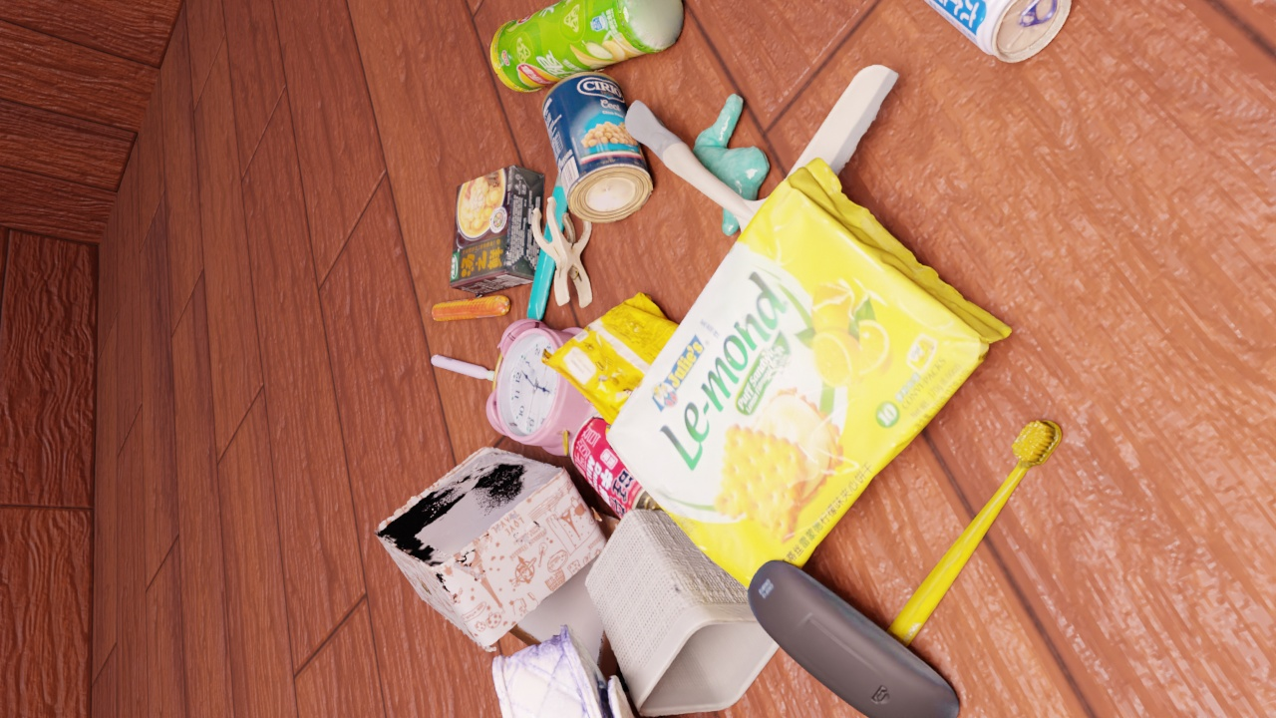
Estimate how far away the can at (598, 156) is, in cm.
79.7
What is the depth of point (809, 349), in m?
0.538
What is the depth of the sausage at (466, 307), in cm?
99.2
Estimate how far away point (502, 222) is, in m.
0.923
